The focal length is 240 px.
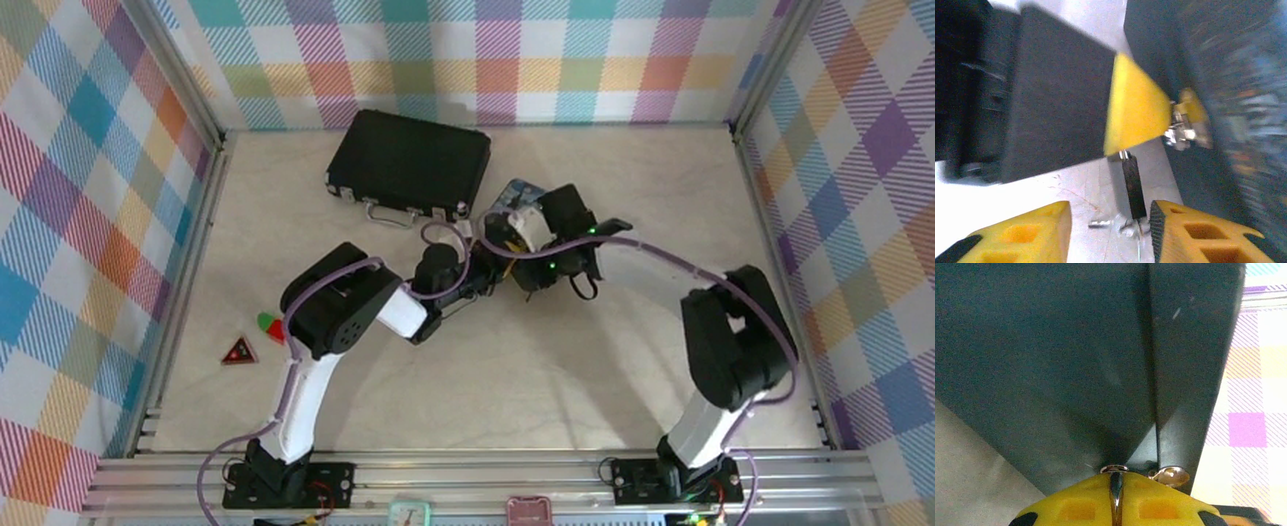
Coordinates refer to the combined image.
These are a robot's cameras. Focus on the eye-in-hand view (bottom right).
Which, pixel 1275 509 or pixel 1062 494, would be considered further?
pixel 1275 509

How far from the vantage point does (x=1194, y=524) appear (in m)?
0.057

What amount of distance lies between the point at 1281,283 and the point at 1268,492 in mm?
510

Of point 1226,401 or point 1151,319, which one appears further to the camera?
point 1226,401

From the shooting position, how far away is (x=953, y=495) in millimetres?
83

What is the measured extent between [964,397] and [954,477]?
36 millimetres

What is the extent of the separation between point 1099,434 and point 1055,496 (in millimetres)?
23

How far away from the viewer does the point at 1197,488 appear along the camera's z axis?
58.8cm

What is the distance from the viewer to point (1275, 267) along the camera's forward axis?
1.694ft

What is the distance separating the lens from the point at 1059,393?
6.3 cm

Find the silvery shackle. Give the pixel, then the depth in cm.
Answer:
(1115, 488), 7.6 cm

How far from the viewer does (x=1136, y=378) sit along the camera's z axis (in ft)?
0.183

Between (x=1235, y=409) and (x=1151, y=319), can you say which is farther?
(x=1235, y=409)

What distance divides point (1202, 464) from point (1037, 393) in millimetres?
616

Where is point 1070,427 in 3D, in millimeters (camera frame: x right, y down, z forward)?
(-13, 10, 74)

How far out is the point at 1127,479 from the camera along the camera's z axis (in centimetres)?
8.2

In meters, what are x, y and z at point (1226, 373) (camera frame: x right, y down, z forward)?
(0.308, -0.058, 0.623)

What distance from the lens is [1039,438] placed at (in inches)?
3.20
